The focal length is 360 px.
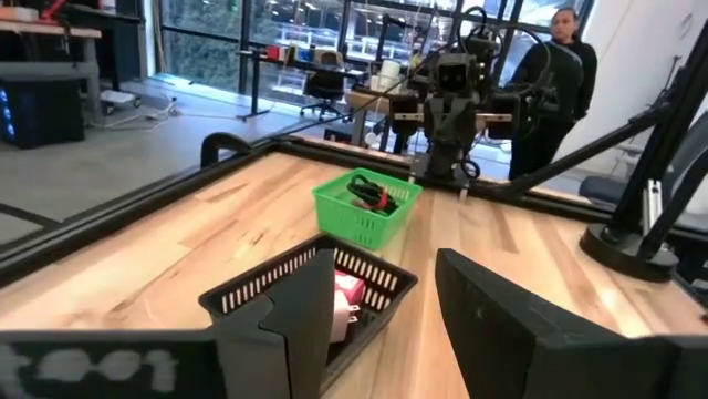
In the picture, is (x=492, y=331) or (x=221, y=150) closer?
(x=492, y=331)

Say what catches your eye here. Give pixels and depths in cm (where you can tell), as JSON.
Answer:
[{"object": "table", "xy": [498, 244], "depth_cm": 55.9}, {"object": "black basket", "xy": [381, 301]}, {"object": "black-and-red cord", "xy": [371, 193]}]

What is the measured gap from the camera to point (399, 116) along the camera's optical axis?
1.890 ft

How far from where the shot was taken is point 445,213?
64.0 cm

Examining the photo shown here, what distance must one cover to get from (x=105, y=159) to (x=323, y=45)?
8.242 feet

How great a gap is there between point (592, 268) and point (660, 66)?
3.600m

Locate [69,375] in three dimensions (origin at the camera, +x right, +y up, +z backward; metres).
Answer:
(-0.028, -0.017, -0.035)

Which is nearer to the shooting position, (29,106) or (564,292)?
(564,292)

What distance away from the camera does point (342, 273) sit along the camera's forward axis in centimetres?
34.7

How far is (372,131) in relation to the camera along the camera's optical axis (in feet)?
7.934

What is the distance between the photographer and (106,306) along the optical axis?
0.310 meters

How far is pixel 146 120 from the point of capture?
12.859 feet

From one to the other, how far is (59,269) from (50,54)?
3.709 metres

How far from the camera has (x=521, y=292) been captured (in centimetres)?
7.5

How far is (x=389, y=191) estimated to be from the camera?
0.587m

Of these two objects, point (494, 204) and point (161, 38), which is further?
point (161, 38)

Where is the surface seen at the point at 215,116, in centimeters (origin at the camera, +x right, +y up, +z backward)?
(-174.5, 106.5, -441.1)

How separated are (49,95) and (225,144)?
3096mm
